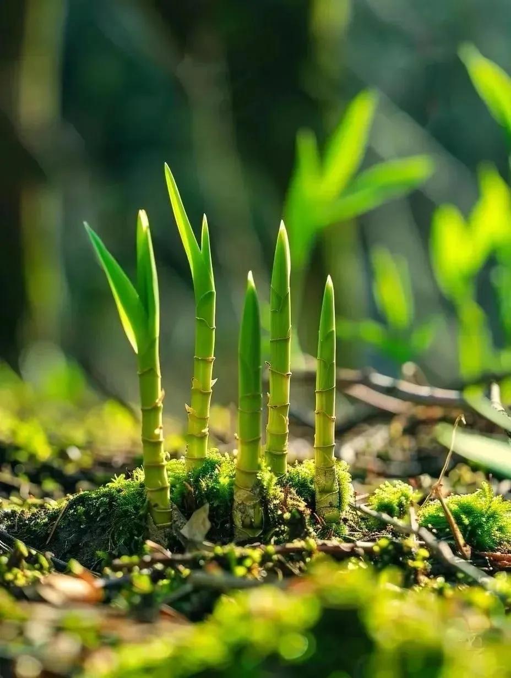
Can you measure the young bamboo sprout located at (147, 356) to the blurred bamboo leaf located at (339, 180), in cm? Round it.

28 cm

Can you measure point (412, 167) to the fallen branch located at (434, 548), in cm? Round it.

32 cm

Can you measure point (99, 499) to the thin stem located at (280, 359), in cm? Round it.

10 cm

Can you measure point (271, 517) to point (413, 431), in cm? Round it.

29 cm

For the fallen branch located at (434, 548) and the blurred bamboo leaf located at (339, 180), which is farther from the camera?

The blurred bamboo leaf

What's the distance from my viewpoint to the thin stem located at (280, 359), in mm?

398 mm

